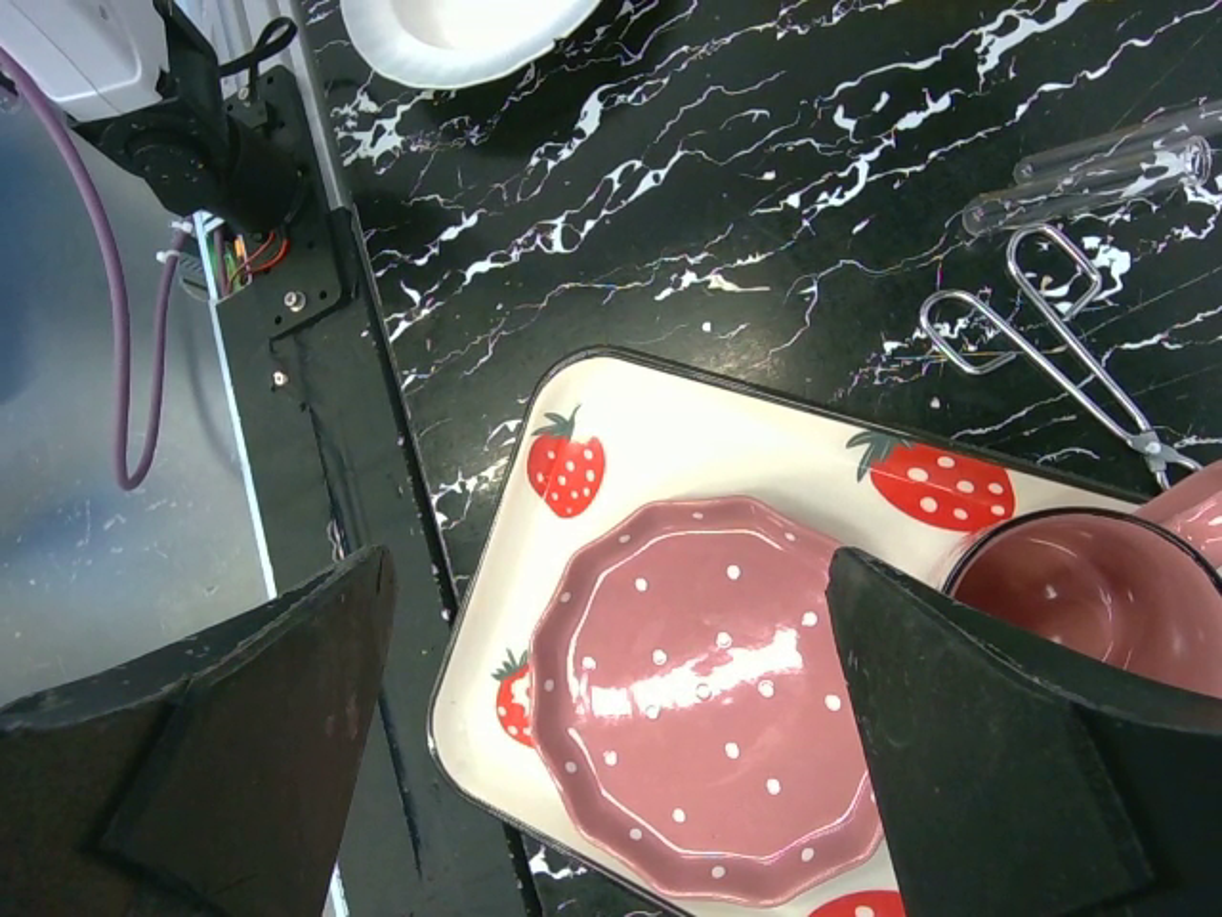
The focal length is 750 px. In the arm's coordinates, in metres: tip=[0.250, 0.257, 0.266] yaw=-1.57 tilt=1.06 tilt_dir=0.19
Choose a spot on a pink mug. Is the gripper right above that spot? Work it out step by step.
Pink mug: pixel (1083, 593)
Going straight down, the gripper lands at: (771, 576)
Offset right in the image ≈ 0.138 m
Offset up in the image ≈ -0.009 m
Image right, in the arm's axes = (cos(yaw), sin(yaw)) = (cos(-1.57), sin(-1.57)) = (0.001, -1.000)
Image up, in the arm's axes = (-sin(yaw), cos(yaw)) = (1.000, 0.001)
Move = offset right × image right + offset up × image up = 0.138 × (0.001, -1.000) + (-0.009) × (1.000, 0.001) = (-0.009, -0.138) m
New position = tip + move = (0.250, 0.257) + (-0.009, -0.138) = (0.241, 0.119) m
Length of the move = √((-0.009)² + (-0.138)²) = 0.138 m
Lined up (within 0.02 m)? 0.138 ≥ 0.02, so no
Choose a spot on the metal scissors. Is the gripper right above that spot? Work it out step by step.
Metal scissors: pixel (1142, 440)
Going straight down, the gripper lands at: (771, 576)
Offset right in the image ≈ 0.169 m
Offset up in the image ≈ 0.059 m
Image right, in the arm's axes = (cos(yaw), sin(yaw)) = (cos(-1.57), sin(-1.57)) = (0.001, -1.000)
Image up, in the arm's axes = (-sin(yaw), cos(yaw)) = (1.000, 0.001)
Move = offset right × image right + offset up × image up = 0.169 × (0.001, -1.000) + 0.059 × (1.000, 0.001) = (0.059, -0.169) m
New position = tip + move = (0.250, 0.257) + (0.059, -0.169) = (0.309, 0.088) m
Length of the move = √(0.059² + (-0.169)²) = 0.179 m
Lined up (within 0.02 m)? 0.179 ≥ 0.02, so no
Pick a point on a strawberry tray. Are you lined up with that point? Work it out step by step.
Strawberry tray: pixel (625, 430)
Going straight down, the gripper lands at: (771, 576)
Offset right in the image ≈ -0.079 m
Offset up in the image ≈ 0.082 m
Image right, in the arm's axes = (cos(yaw), sin(yaw)) = (cos(-1.57), sin(-1.57)) = (0.001, -1.000)
Image up, in the arm's axes = (-sin(yaw), cos(yaw)) = (1.000, 0.001)
Move = offset right × image right + offset up × image up = -0.079 × (0.001, -1.000) + 0.082 × (1.000, 0.001) = (0.082, 0.079) m
New position = tip + move = (0.250, 0.257) + (0.082, 0.079) = (0.332, 0.336) m
Length of the move = √(0.082² + 0.079²) = 0.114 m
Lined up (within 0.02 m)? 0.114 ≥ 0.02, so no
